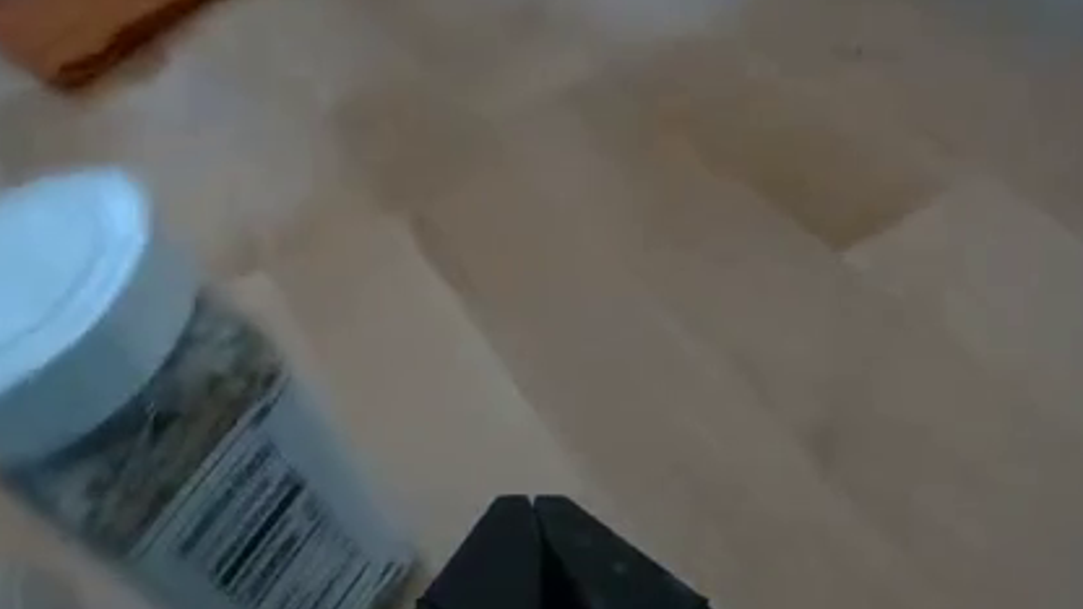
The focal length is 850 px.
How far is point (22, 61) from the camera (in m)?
0.407
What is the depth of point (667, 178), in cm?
25.0
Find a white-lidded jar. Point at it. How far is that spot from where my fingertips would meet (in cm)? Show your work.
Where the fingertips would meet: at (535, 529), depth ~ 10.9 cm
White-lidded jar: at (55, 350), depth ~ 10.3 cm
Forward = object depth - fingertip depth = 10.3 - 10.9 = -0.6 cm
Right of the fingertips ~ -5.9 cm
Down from the fingertips ~ -2.3 cm
Total distance = sqrt(forward**2 + right**2 + down**2) = sqrt((-0.6)**2 + (-5.9)**2 + (-2.3)**2) = 6.4 cm
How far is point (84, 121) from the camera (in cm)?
37.1
